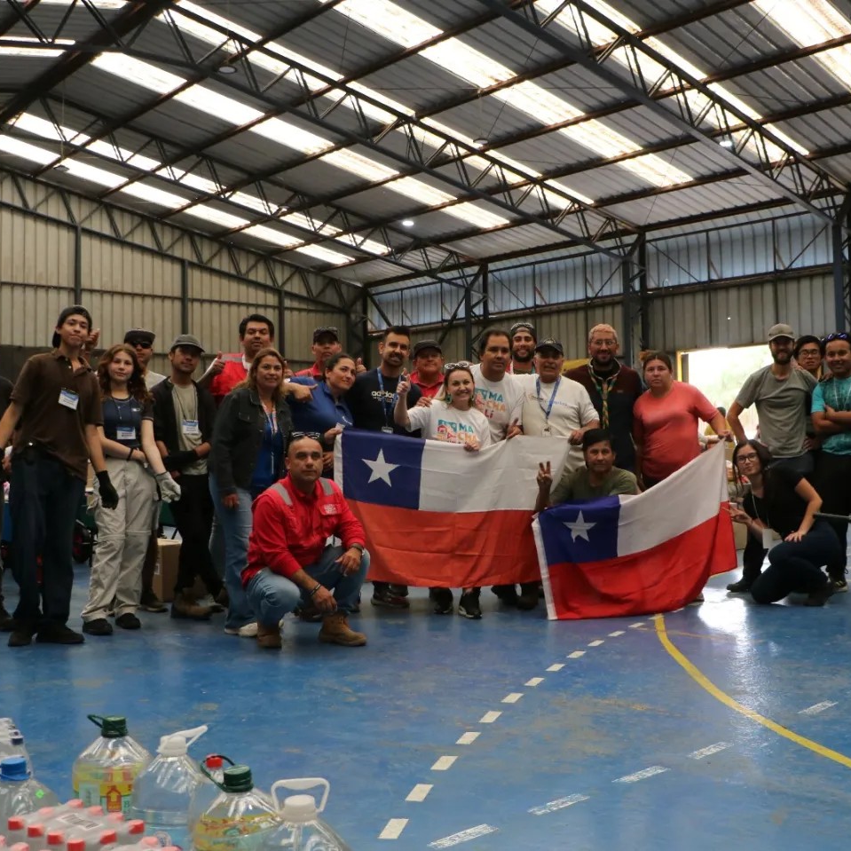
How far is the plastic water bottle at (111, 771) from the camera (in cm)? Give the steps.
Edge pixels: (123, 717), (97, 805)
True size ≈ 20.4 cm
Size in the image = √((123 - 97)² + (805 - 717)²) = 92 px
Focal length ≈ 970 px
Distance from the camera = focal length · true size / size in the image = 970 · 20.4 / 92 = 215.1 cm
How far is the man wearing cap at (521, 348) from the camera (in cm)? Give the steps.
Edge pixels: (523, 322), (523, 374)
True size ≈ 38.5 cm
Size in the image = 374 - 322 = 52 px
Distance from the camera = focal length · true size / size in the image = 970 · 38.5 / 52 = 718.2 cm
